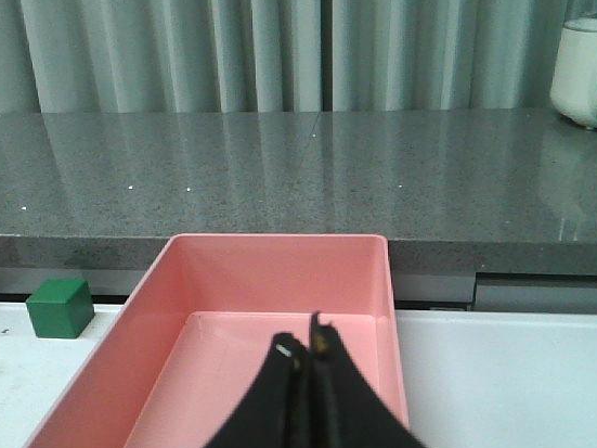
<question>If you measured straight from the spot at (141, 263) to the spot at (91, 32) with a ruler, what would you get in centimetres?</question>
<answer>Somewhere around 79.8 centimeters.</answer>
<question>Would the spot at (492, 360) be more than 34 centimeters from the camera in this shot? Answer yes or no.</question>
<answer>yes</answer>
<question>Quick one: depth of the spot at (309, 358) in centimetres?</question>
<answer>I'd say 9.9 centimeters.</answer>
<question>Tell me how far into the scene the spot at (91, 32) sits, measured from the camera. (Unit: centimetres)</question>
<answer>Maybe 121.0 centimeters.</answer>
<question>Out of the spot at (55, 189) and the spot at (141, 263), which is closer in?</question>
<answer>The spot at (141, 263) is closer to the camera.</answer>
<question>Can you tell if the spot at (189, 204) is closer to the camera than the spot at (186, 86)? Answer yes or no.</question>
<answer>yes</answer>
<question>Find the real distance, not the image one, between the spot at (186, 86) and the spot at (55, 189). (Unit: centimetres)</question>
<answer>They're about 50.8 centimeters apart.</answer>
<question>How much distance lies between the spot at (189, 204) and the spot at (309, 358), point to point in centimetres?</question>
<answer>roughly 62.9 centimeters</answer>
